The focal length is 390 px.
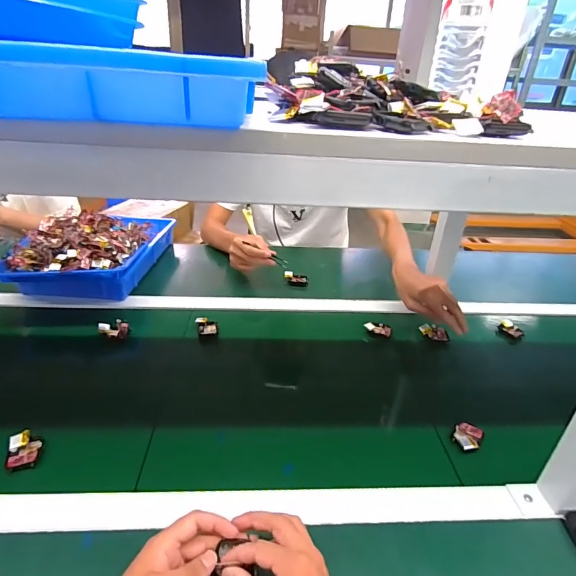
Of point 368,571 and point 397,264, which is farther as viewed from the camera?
point 397,264

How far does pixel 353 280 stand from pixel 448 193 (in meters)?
0.873

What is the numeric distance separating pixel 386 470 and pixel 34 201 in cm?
109.1

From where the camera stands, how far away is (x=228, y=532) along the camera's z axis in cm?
38.0

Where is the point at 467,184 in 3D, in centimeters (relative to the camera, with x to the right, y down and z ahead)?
(14.4, -8.4, 30.7)

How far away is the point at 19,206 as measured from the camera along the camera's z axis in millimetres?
1062

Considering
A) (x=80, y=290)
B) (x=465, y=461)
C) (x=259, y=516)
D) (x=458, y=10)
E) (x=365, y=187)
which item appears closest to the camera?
(x=365, y=187)

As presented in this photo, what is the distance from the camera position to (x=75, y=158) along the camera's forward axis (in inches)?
10.59

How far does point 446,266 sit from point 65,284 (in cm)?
75.5

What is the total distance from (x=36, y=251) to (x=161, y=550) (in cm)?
59.1

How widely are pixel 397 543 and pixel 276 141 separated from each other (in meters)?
0.433

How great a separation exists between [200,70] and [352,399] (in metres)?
1.085

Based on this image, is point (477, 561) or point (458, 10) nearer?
point (477, 561)

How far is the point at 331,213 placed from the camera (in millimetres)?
1106

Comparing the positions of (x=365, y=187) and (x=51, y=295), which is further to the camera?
(x=51, y=295)

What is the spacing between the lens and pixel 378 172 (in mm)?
297

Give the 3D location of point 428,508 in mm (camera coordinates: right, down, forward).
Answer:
(174, 271, 490)

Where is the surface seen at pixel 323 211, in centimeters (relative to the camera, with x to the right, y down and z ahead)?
(10.3, -21.8, 109.6)

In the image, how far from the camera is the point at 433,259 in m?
0.780

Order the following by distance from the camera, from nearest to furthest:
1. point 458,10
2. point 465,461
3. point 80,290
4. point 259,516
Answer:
point 259,516 < point 458,10 < point 465,461 < point 80,290

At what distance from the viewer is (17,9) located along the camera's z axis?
331mm

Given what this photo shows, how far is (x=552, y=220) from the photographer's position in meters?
2.425

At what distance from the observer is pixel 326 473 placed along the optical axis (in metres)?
0.581
